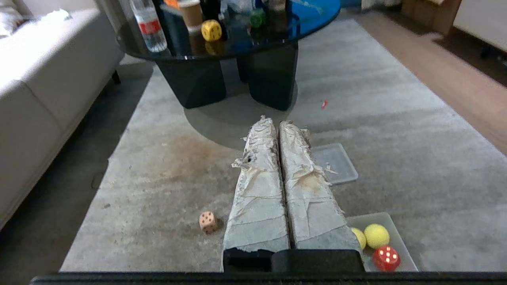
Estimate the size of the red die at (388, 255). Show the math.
True size ≈ 6.2 cm
Edges: (377, 267), (395, 250)
Size in pixels = √((395 - 377)² + (267 - 250)²) = 25 px
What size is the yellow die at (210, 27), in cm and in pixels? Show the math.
True size ≈ 6.4 cm
Edges: (208, 20), (214, 40)
Size in pixels = √((214 - 208)² + (40 - 20)²) = 21 px
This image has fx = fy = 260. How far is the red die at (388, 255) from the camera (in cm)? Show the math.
Depth = focal length × true size / size in pixels = 260 × 6.2 / 25 = 64.5 cm
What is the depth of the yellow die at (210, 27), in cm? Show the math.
Depth = focal length × true size / size in pixels = 260 × 6.4 / 21 = 79.2 cm
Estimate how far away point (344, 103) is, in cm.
122.7
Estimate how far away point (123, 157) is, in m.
1.137
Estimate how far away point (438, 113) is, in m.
1.101
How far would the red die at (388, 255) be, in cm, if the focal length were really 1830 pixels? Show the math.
Depth = focal length × true size / size in pixels = 1830 × 6.2 / 25 = 453.8 cm
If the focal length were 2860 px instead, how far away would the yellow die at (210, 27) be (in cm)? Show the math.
Depth = focal length × true size / size in pixels = 2860 × 6.4 / 21 = 871.6 cm
